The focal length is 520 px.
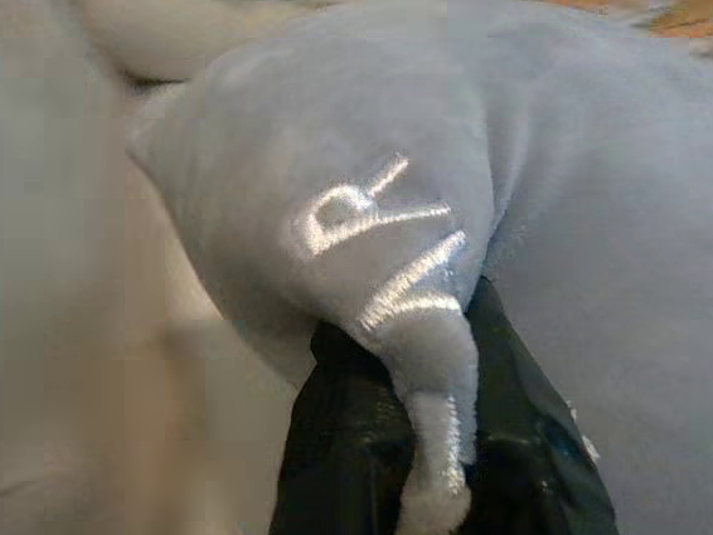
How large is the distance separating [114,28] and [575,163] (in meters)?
0.915

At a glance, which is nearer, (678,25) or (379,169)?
(379,169)

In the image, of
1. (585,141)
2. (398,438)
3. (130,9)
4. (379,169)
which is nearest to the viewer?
(398,438)

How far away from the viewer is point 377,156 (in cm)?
8.3

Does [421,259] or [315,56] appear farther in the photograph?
[315,56]

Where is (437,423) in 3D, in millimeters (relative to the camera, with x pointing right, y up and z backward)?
(9, -18, -59)

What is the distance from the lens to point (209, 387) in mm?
367

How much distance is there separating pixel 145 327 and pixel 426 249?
36.8 cm

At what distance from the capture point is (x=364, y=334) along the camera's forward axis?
64 millimetres

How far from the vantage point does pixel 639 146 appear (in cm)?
12.3

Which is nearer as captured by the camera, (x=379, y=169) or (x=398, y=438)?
(x=398, y=438)

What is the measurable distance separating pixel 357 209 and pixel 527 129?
2.42 inches

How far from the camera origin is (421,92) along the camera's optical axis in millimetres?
108

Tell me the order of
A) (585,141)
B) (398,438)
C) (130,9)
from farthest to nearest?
(130,9) > (585,141) > (398,438)

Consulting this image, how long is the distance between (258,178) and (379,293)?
0.039 meters

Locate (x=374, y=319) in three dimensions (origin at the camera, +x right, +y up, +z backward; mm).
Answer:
(2, -6, -63)

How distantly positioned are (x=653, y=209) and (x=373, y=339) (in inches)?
3.20

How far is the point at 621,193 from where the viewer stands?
0.114 m

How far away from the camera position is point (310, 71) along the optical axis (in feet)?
0.404

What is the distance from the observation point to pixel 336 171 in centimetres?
8.1

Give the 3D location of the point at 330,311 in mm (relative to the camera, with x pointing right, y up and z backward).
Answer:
(-3, -6, -68)

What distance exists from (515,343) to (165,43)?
949 mm

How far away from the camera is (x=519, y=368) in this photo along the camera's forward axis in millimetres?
64
